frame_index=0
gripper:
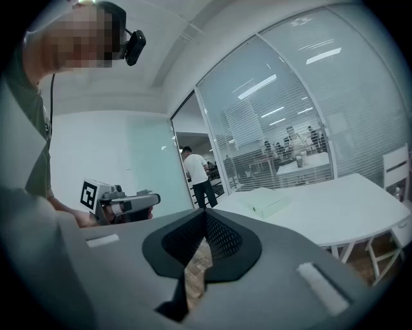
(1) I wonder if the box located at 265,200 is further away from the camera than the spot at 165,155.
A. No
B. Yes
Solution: A
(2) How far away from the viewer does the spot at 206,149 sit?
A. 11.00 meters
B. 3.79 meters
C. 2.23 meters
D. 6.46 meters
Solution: B
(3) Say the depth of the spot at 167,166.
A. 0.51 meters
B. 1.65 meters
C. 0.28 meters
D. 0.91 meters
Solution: B
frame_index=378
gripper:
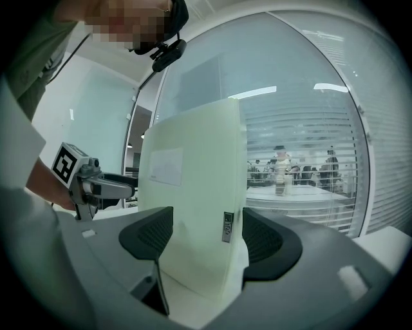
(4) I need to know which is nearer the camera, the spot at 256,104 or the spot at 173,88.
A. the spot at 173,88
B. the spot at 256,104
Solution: B
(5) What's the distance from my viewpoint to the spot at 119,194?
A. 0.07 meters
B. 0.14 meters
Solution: B
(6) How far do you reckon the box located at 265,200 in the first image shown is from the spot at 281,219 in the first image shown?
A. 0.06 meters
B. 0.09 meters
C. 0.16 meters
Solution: C
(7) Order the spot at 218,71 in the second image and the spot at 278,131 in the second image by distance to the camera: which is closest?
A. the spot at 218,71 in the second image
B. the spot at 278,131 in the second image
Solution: B
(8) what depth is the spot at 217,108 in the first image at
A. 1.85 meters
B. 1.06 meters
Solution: B
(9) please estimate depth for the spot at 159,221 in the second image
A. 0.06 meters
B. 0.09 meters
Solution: A
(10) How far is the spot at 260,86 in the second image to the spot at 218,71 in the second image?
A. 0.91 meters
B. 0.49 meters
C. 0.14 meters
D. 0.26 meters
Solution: D
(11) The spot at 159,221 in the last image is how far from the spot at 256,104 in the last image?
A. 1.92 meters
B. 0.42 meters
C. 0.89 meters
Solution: B
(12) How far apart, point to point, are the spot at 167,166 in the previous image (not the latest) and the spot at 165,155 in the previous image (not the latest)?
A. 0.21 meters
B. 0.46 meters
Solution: A
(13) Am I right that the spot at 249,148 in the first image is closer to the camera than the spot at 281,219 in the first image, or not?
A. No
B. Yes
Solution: A
